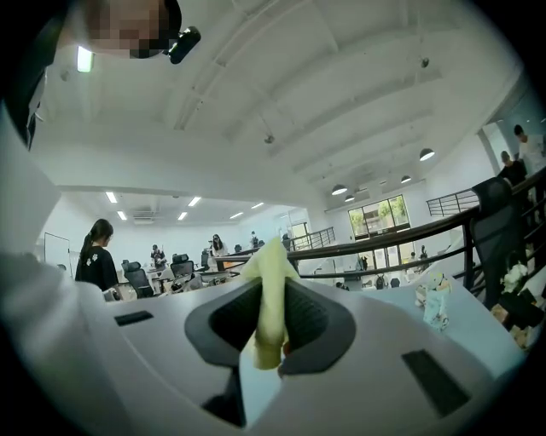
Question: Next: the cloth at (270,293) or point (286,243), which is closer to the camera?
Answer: cloth at (270,293)

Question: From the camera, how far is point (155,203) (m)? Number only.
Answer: 4.10

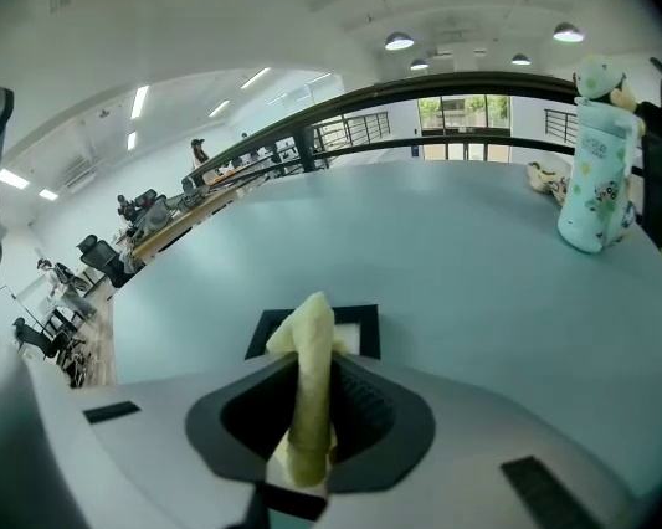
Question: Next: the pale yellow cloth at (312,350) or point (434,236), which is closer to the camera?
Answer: pale yellow cloth at (312,350)

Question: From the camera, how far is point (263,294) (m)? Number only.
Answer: 0.21

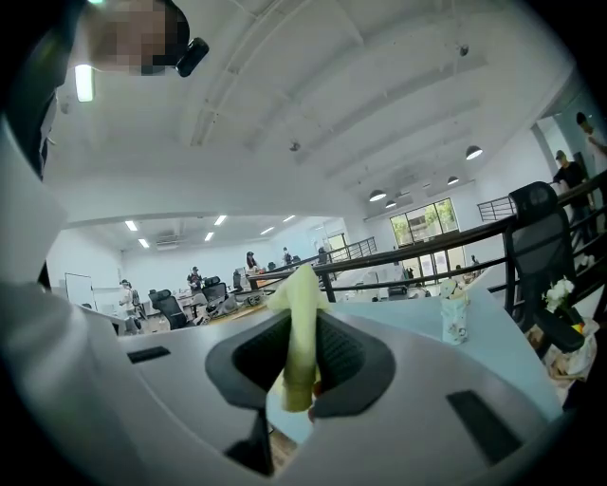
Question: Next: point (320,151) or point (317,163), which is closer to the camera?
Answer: point (320,151)

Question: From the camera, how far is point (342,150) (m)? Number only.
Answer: 3.75

